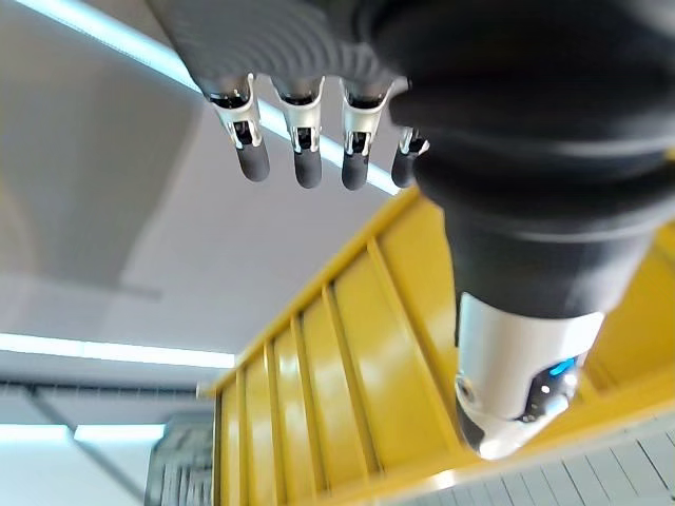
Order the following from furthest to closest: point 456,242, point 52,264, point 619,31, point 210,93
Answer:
1. point 52,264
2. point 210,93
3. point 456,242
4. point 619,31

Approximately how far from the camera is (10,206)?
0.69 meters

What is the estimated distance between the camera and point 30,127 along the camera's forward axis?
1.978 ft

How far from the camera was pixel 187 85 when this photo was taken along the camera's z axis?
0.63m

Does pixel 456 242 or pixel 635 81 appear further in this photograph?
pixel 456 242

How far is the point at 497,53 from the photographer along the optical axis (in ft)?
0.15

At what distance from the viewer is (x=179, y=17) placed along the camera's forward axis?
0.07 meters

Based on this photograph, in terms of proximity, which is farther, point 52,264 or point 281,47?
point 52,264

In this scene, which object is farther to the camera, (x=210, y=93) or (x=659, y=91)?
(x=210, y=93)

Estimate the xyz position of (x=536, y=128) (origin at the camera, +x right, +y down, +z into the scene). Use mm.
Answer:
(26, -19, 44)

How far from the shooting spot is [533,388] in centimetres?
6.4

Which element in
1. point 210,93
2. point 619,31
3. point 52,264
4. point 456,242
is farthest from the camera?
point 52,264

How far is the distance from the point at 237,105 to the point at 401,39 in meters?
0.09

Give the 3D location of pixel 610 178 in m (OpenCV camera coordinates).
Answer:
(0.039, -0.012, 0.048)

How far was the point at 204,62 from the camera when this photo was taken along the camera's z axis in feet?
0.26

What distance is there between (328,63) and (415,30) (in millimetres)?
26

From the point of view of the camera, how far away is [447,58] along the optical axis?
0.05 m

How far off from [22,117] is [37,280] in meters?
0.47

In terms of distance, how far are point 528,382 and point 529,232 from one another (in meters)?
0.03

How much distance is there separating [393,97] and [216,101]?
0.276ft

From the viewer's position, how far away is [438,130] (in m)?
0.05

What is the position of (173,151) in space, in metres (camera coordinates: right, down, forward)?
(-0.383, -0.246, 0.709)

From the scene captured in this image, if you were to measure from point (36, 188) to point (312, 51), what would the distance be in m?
0.91
